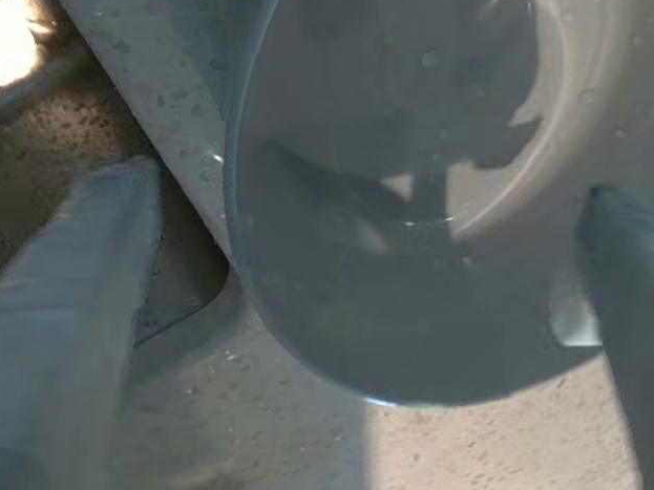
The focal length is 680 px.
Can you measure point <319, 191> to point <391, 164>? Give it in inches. 0.8 inches
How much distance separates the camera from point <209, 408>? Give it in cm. About 19.7 centimeters.
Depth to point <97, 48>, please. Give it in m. Its depth is about 0.141 meters.
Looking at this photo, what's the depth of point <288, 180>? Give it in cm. Point <288, 180> sits about 15.9 centimeters away.
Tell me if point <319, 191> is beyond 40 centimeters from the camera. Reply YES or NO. NO.
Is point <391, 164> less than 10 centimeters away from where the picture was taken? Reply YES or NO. NO.
